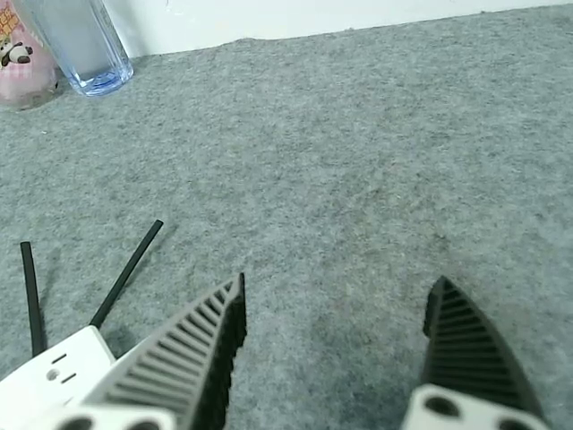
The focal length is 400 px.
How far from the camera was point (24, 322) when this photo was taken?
0.235 meters

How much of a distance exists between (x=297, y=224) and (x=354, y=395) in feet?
0.347

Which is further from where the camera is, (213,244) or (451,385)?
(213,244)

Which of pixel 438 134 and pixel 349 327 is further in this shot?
pixel 438 134

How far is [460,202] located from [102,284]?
0.223m

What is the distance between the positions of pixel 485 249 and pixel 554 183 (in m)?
0.070

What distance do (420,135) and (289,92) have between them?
0.121 meters

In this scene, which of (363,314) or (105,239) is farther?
(105,239)

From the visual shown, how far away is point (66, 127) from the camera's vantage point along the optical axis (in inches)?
14.32

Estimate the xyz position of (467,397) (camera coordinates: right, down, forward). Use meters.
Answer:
(0.035, 0.035, 0.079)

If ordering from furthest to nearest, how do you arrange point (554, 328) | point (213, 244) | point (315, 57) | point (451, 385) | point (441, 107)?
1. point (315, 57)
2. point (441, 107)
3. point (213, 244)
4. point (554, 328)
5. point (451, 385)

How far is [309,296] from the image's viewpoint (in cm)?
22.0

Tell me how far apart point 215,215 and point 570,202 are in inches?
8.47

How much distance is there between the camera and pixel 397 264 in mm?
225

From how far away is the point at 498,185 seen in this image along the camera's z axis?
250mm

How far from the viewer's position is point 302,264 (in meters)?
0.234

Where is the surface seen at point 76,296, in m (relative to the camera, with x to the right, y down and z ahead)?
(-0.124, 0.048, 0.242)

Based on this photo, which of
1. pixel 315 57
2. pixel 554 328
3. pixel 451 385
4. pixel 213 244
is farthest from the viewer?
pixel 315 57

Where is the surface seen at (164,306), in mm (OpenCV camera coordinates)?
(-68, 51, 229)

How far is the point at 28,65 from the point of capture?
37.0 cm

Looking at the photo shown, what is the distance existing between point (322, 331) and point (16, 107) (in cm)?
37.0

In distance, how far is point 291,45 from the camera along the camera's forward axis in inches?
15.93

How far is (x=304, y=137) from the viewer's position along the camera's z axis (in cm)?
30.8
